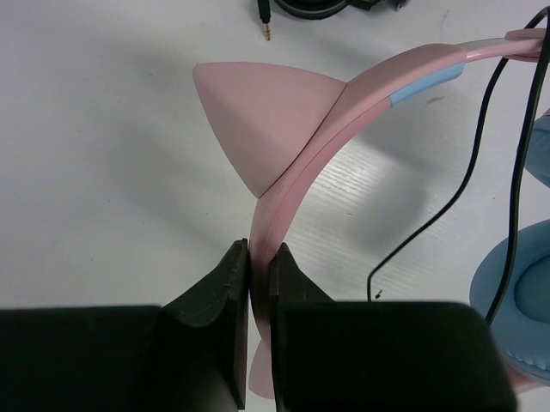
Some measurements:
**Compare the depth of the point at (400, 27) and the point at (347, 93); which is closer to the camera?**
point at (347, 93)

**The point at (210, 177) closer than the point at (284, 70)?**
no

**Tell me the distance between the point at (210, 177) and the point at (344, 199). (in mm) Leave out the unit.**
104

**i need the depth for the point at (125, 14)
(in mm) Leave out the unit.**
222

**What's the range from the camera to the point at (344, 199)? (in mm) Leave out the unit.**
263

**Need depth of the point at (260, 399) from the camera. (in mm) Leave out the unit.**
294

